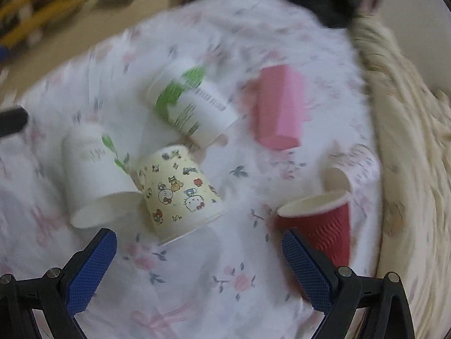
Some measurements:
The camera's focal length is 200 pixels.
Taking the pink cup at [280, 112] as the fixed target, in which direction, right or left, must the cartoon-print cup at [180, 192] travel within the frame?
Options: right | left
right
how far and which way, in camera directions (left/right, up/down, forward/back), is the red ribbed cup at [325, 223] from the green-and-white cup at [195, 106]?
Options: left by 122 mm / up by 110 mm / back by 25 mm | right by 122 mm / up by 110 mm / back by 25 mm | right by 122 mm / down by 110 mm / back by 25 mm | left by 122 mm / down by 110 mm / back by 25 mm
right by 122 mm / down by 110 mm / back by 25 mm
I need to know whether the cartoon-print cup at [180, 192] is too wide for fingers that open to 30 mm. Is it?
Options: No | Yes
Yes
